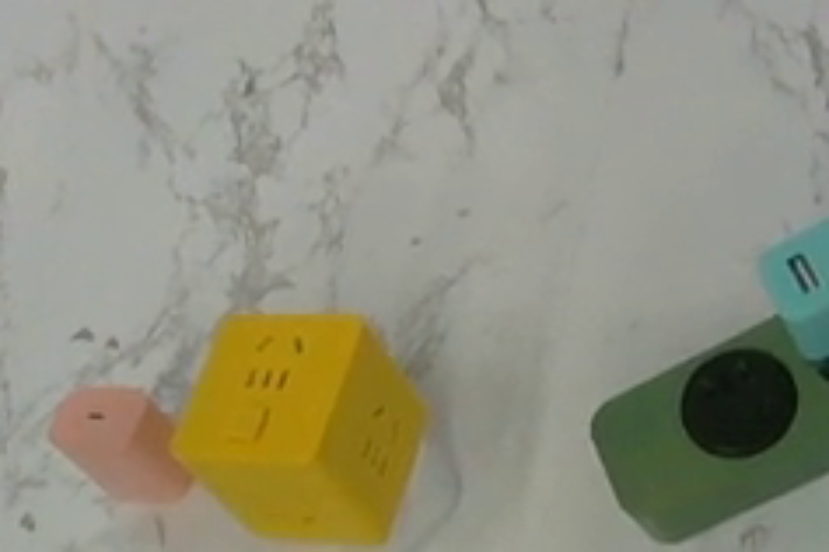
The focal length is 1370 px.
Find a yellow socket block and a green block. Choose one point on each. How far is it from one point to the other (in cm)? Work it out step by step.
Yellow socket block: pixel (306, 420), depth: about 44.3 cm
Green block: pixel (680, 490), depth: about 43.8 cm
Gap in the image plane: about 12.2 cm
Depth gap = 44.3 - 43.8 = 0.5 cm
Total distance = sqrt(gap in the image plane^2 + depth gap^2) = sqrt(12.2^2 + 0.5^2) = 12.2 cm
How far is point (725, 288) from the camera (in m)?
0.485
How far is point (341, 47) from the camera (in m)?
0.622
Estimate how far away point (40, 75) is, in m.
0.727
